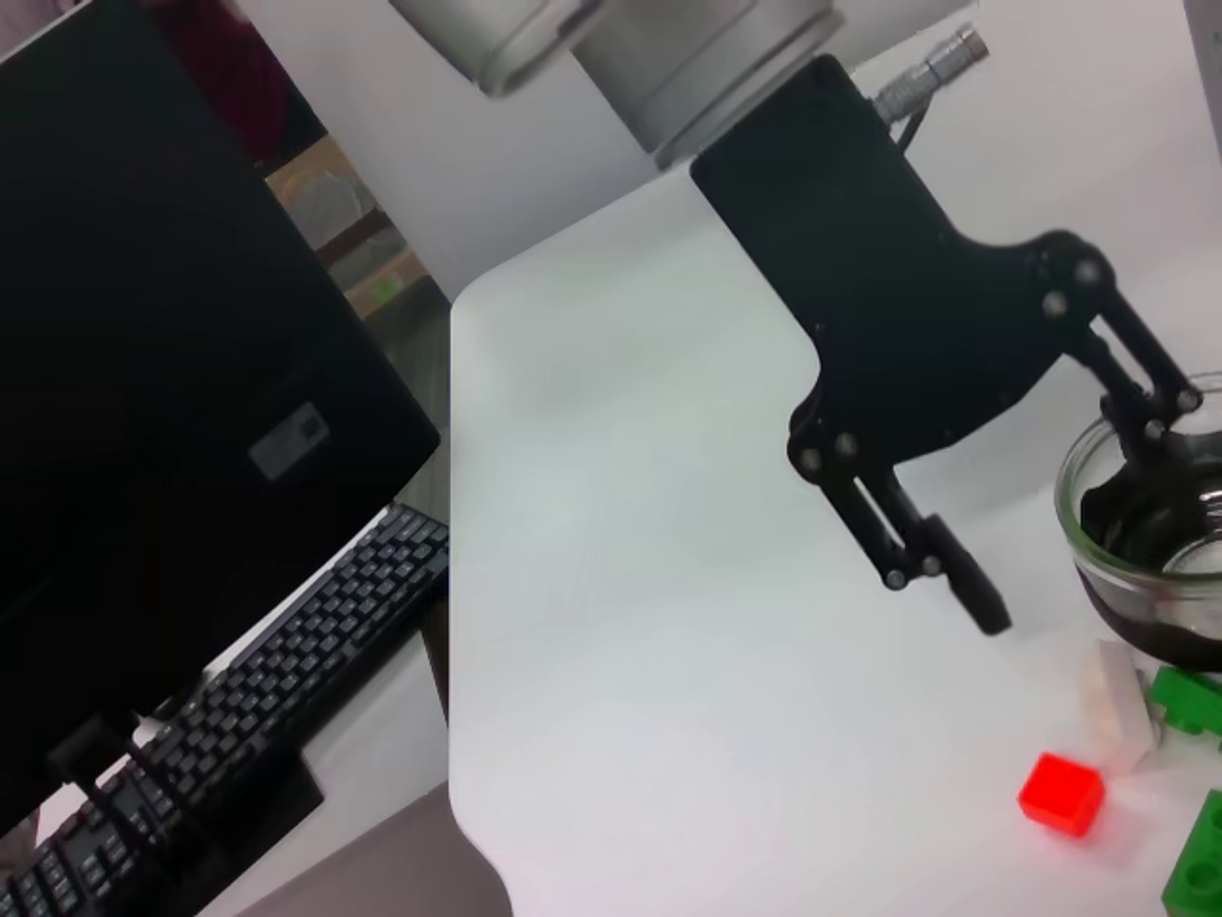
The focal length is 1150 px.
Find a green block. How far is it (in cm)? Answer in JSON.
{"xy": [1186, 879], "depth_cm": 26.9}
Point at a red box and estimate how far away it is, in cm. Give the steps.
Position in the image: (1062, 793)
Edges: (1048, 826), (1076, 763)
Apparent span = sqrt((1076 - 1048)^2 + (826 - 763)^2) = 69 px
Actual span: about 1.8 cm
Distance = focal length * actual span / apparent span = 1150 * 1.8 / 69 = 30.0 cm
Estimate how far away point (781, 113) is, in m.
0.262
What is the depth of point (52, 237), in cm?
60.1
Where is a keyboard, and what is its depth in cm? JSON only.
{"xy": [308, 663], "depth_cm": 82.6}
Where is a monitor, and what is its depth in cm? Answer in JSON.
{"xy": [210, 425], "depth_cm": 69.7}
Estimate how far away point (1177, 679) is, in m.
0.304
